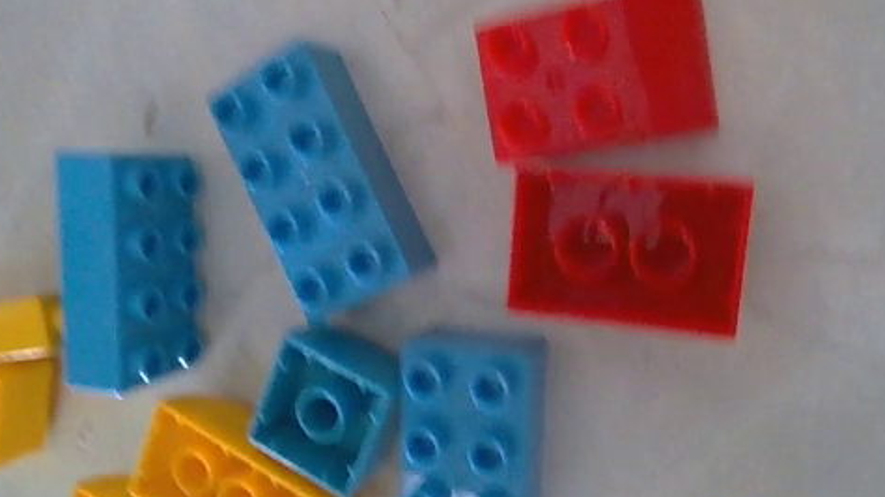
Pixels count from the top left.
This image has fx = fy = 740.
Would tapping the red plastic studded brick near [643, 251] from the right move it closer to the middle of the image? Yes
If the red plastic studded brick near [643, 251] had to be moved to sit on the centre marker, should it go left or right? Left
